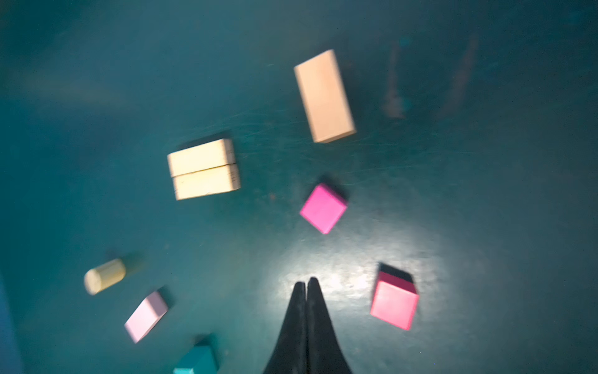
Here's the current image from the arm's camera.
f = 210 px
<question>Is the magenta cube at <325, 207> too wide to fit between gripper fingers that open to 5 cm? Reply YES or NO.</question>
<answer>NO.</answer>
<question>To bring the magenta cube at <325, 207> to the teal cube at <198, 362>, should the robot move it toward the left or the right side of the image?</question>
<answer>Left.</answer>
<question>With the gripper camera view in mind, would the tan oblong block at <106, 274> be narrower than 5 cm? Reply YES or NO.</question>
<answer>YES.</answer>
<question>Which way does the teal cube at <198, 362> have to go in the picture to reach the magenta cube at <325, 207>? Up or down?</question>
<answer>Up.</answer>
<question>With respect to the magenta cube at <325, 207>, is the tan oblong block at <106, 274> on the right or the left as seen in the photo?</question>
<answer>Left.</answer>
<question>If a person carried the magenta cube at <325, 207> to the tan oblong block at <106, 274>, would they be moving it farther from the camera or closer to the camera?</question>
<answer>Farther.</answer>
<question>To land on the tan oblong block at <106, 274>, should the magenta cube at <325, 207> move up or down on screen?</question>
<answer>Down.</answer>
